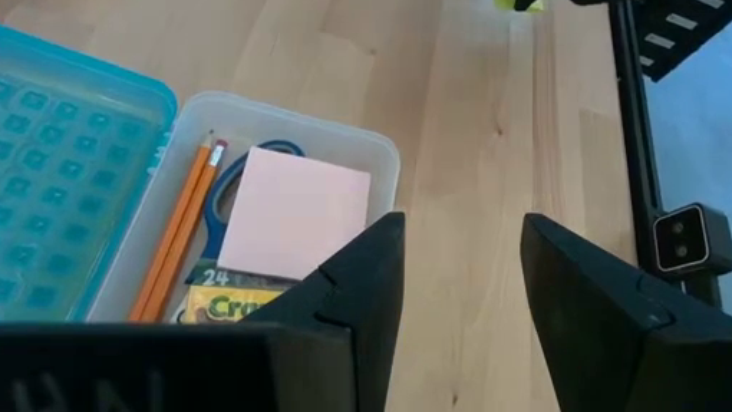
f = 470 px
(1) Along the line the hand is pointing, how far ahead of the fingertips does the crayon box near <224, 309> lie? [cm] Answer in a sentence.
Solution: The approach depth from the fingertips to the crayon box near <224, 309> is about 8.6 cm.
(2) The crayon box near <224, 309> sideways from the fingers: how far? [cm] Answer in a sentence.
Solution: Seen from the wrist camera, the crayon box near <224, 309> is offset from the fingertips by 10.5 cm to the left.
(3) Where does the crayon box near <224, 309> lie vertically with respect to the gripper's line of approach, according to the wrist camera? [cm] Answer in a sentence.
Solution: In the gripper's frame, the crayon box near <224, 309> sits relative to its pointing line, up or down, at 8.8 cm down.
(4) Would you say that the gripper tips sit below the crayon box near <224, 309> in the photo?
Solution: No.
